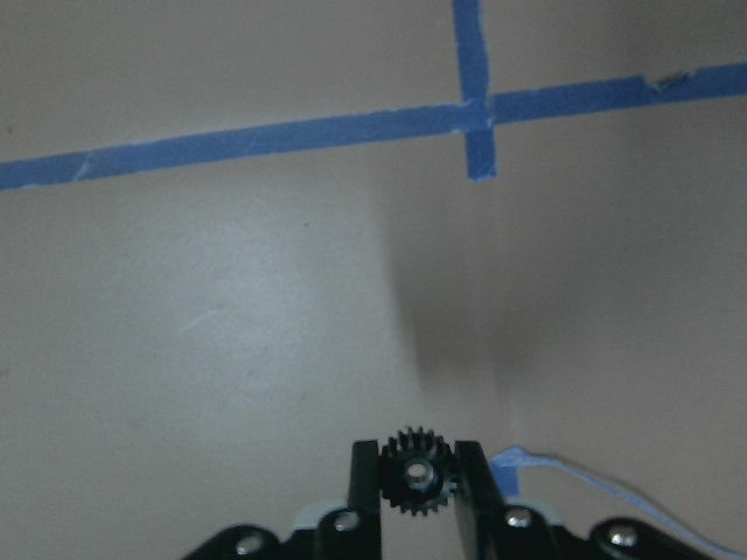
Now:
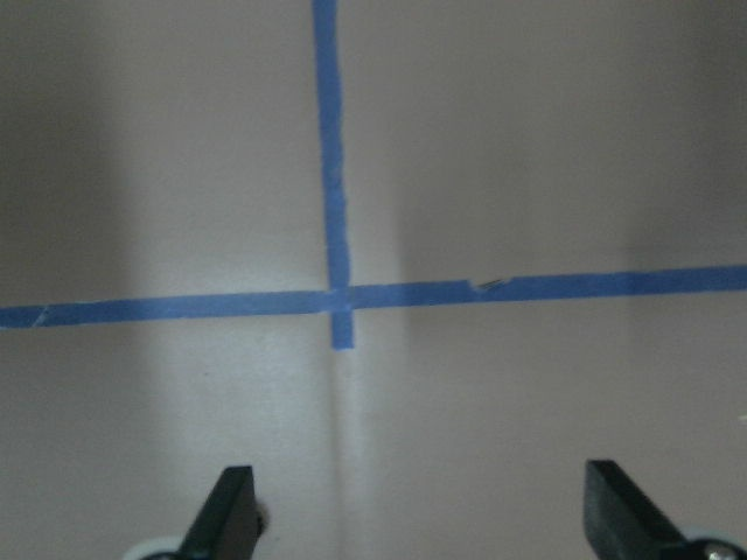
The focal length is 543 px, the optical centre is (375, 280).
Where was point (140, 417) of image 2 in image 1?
[221, 290]
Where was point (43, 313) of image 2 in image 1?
[86, 161]
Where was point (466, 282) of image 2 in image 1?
[640, 79]
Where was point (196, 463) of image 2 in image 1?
[295, 344]
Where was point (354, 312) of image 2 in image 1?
[495, 128]
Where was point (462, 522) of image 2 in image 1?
[632, 389]
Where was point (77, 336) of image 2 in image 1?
[134, 190]
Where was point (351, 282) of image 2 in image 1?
[491, 90]
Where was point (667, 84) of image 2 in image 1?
out of view
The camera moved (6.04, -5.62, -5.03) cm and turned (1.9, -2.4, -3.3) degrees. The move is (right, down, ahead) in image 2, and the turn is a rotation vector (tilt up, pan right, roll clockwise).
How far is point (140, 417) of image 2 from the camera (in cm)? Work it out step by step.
In image 1: (221, 290)
Lens distortion: small
Corrected for the turn = (221, 290) rotated by (-1.9, 2.4, 3.3) degrees = (244, 300)
Parallax in y = 300 - 417 = -117 px
Pixels from centre = 300 - 280 = 20 px
Depth = (focal length * move down - pixels from centre * move ahead) / parallax = (543 * (-5.62) - 20 * (-5.03)) / (-117) = (-3051.66 - (-100.6)) / (-117) = -2951.06 / (-117) = 25.2 cm
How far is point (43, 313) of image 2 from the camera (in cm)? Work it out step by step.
In image 1: (86, 161)
Lens distortion: small
Corrected for the turn = (86, 161) rotated by (-1.9, 2.4, 3.3) degrees = (123, 167)
Parallax in y = 167 - 313 = -146 px
Pixels from centre = 167 - 280 = -113 px
Depth = (focal length * move down - pixels from centre * move ahead) / parallax = (543 * (-5.62) - (-113) * (-5.03)) / (-146) = (-3051.66 - 568.39) / (-146) = -3620.05 / (-146) = 24.8 cm
